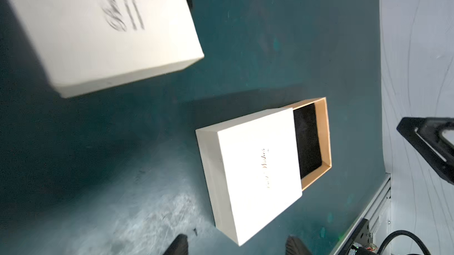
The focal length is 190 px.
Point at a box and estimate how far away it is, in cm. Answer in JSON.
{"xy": [110, 32], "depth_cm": 9.1}
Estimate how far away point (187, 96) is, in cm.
15.2
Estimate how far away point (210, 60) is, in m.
0.163
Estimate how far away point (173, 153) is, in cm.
14.7
